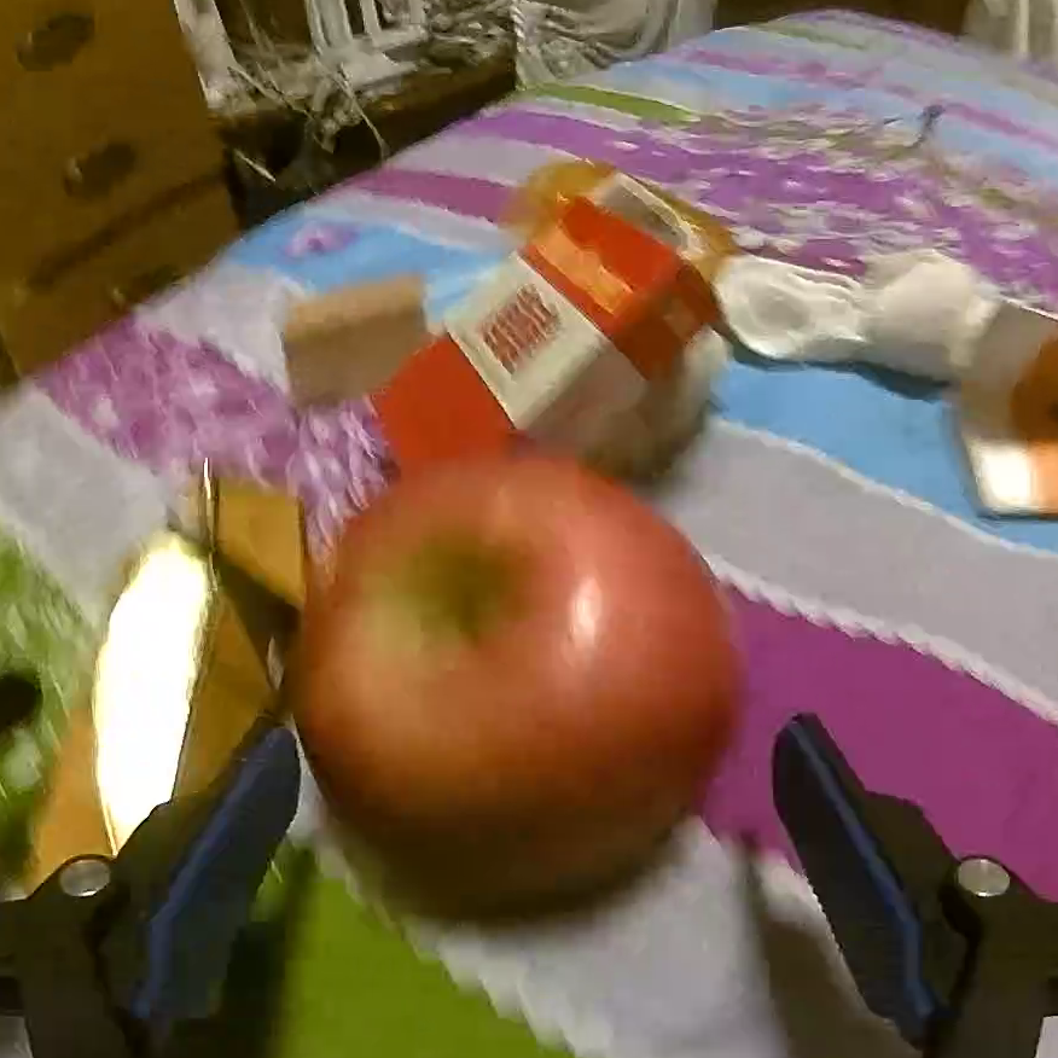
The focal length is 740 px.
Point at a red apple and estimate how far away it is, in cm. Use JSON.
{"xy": [513, 672], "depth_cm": 10.6}
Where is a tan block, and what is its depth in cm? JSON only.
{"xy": [350, 333], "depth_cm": 22.9}
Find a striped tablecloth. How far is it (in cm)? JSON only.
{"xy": [960, 672], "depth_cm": 14.5}
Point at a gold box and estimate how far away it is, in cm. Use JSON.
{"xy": [175, 660], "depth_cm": 11.5}
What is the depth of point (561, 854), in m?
0.107
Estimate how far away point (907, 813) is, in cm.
8.2
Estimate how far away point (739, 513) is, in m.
0.187
